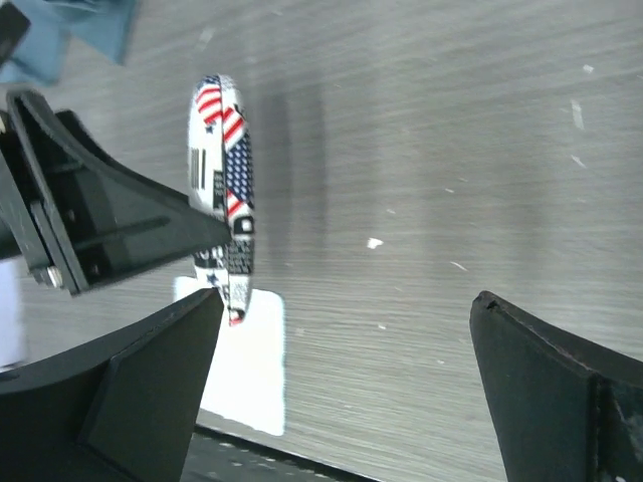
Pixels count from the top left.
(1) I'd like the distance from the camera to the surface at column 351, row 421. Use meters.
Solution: 0.349 m
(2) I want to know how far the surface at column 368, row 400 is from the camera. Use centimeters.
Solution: 33.8 cm
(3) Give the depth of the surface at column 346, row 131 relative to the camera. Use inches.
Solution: 12.7 in
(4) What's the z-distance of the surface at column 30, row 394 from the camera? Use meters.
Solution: 0.065 m
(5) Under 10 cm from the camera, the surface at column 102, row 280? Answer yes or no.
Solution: no
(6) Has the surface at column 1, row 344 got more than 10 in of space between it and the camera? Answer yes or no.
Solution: yes
